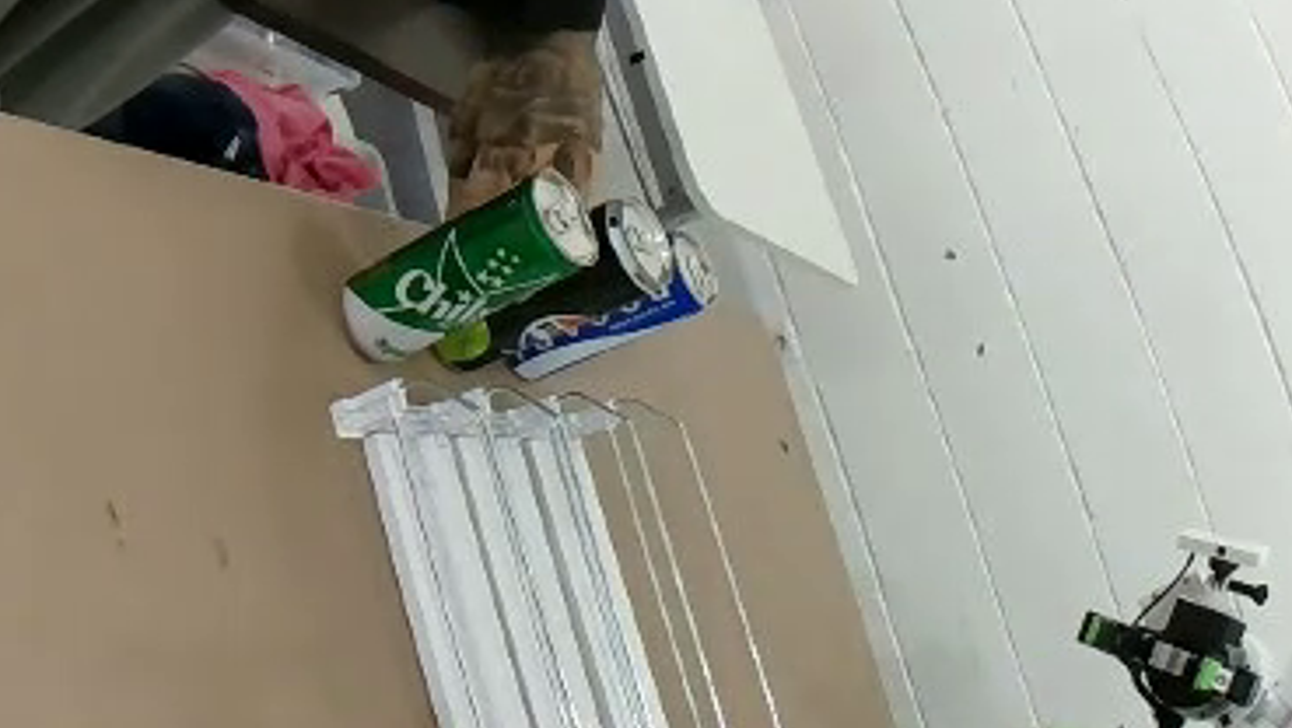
Prompt: teleop here, will the can at [526, 239] fit between the pads at 2 cm open? Reply YES or NO.
Response: NO.

Prompt: I'd like the distance from the camera to the can at [526, 239]. Reply in plain English.
Response: 58.3 cm, roughly.

Prompt: Distance of the rack from the lens? Reply in plain English.
Response: Estimated at 73.2 cm.

